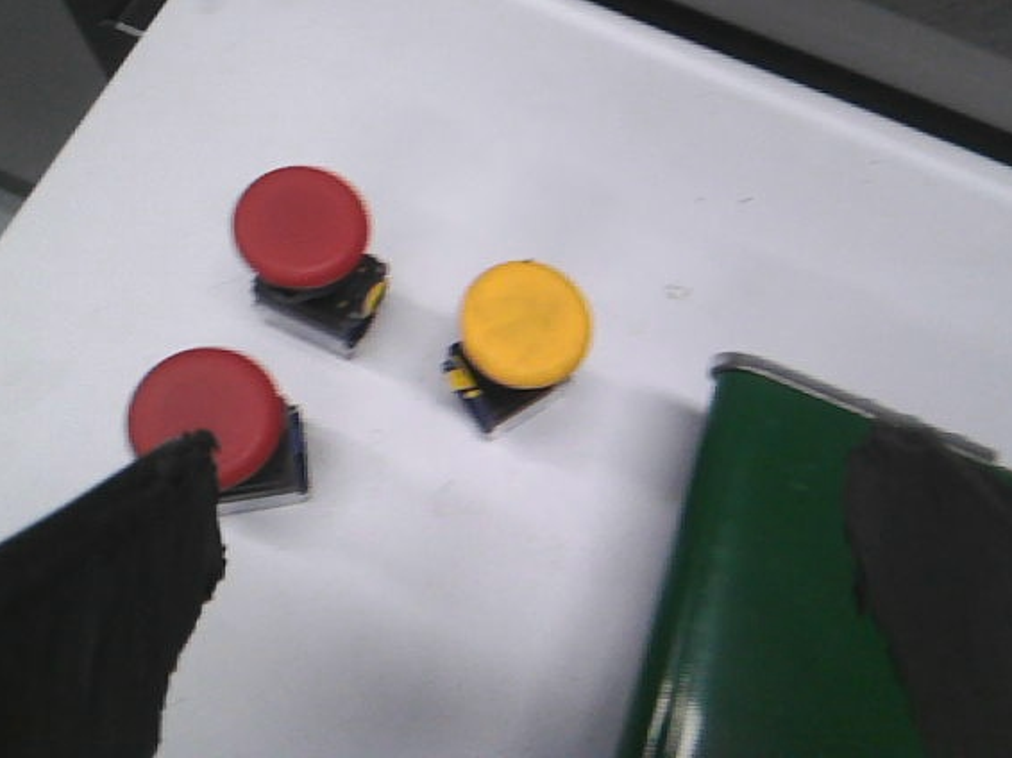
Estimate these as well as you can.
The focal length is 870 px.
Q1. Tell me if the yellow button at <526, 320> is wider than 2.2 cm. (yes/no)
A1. yes

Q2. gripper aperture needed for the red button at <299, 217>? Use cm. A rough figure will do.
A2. 4 cm

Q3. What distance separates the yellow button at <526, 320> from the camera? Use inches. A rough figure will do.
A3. 10 in

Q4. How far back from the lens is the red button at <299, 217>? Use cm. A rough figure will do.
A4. 25 cm

